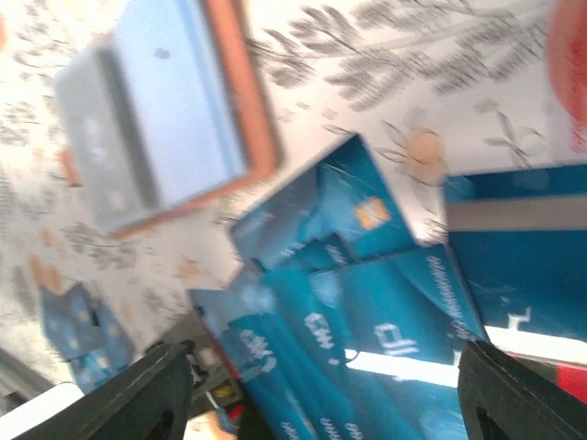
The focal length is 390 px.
Depth check: is point x=480, y=265 in front of point x=127, y=272 from the camera's point of view? Return a boolean. -> true
Let me know the depth of point x=124, y=400. Answer in centimeters. -> 6.7
What distance is point x=173, y=241 from the camera at? Answer in centimeters. -> 22.0
When you look at this photo, can you tell me which of the two, point x=490, y=379 or point x=521, y=118, is positioned farther away from the camera that took it? -> point x=521, y=118
